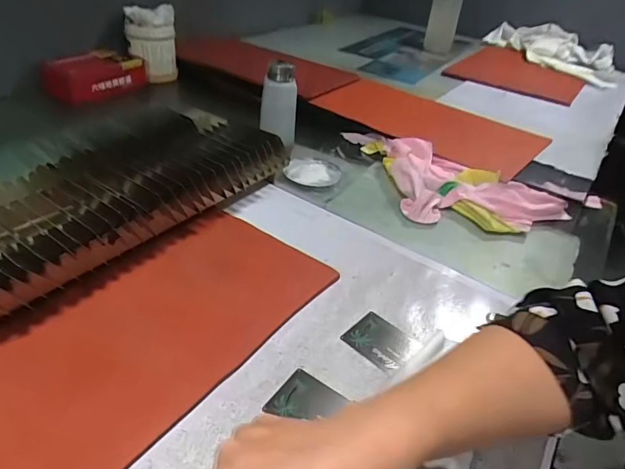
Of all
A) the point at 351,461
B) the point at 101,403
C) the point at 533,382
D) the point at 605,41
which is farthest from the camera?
the point at 605,41

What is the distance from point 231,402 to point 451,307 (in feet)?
0.768

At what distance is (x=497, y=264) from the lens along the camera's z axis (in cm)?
52.1

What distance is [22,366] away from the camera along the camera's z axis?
1.104ft

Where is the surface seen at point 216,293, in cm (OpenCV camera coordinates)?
(-9.1, 5.5, 41.7)

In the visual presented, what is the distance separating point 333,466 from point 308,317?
0.184 m

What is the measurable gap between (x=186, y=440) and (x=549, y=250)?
47.4cm

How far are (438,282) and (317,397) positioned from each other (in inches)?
7.84

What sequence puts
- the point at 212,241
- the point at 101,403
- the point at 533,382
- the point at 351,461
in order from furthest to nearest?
1. the point at 212,241
2. the point at 101,403
3. the point at 533,382
4. the point at 351,461

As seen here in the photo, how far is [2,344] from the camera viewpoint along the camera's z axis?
349 millimetres

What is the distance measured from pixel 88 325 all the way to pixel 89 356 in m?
0.031

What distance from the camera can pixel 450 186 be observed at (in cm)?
60.5

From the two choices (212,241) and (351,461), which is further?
(212,241)

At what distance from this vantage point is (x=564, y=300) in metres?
0.303

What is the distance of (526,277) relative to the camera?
1.667ft

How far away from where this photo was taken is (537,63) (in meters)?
1.122

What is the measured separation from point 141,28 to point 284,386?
0.811 m

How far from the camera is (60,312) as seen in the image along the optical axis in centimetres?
37.9

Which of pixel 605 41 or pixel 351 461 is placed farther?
pixel 605 41

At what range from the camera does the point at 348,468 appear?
23.4cm

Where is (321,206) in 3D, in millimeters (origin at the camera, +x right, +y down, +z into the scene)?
(11, -36, 580)

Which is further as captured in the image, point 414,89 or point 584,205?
point 414,89

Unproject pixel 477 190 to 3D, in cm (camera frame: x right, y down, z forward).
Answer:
(22.3, -5.9, 60.5)
